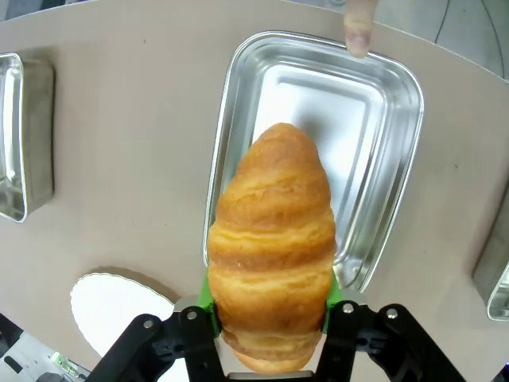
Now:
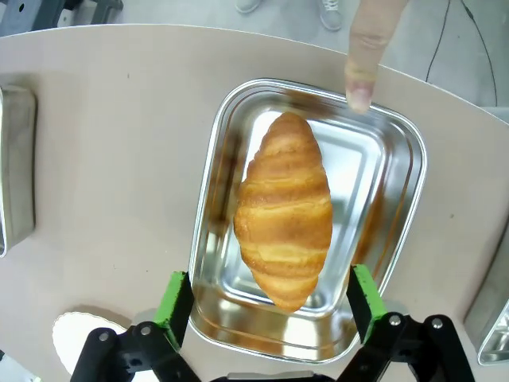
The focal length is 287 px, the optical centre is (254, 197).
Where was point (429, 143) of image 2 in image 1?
[429, 95]
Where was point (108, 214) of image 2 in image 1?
[127, 171]
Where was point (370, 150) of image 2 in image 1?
[373, 99]
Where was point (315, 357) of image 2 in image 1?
hidden
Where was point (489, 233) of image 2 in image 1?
[492, 185]
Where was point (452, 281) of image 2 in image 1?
[459, 231]
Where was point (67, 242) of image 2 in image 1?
[86, 203]
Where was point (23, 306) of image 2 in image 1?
[41, 276]
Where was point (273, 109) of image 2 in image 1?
[281, 60]
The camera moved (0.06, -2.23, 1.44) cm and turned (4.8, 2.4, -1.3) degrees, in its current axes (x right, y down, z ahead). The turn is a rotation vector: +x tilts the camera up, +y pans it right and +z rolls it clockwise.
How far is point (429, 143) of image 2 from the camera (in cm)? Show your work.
In image 1: (429, 95)
Lens distortion: too large to triangulate
Estimated depth ≈ 19.5 cm
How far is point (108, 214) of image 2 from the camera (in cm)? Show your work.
In image 1: (127, 171)
Lens distortion: too large to triangulate
Estimated depth ≈ 24.4 cm
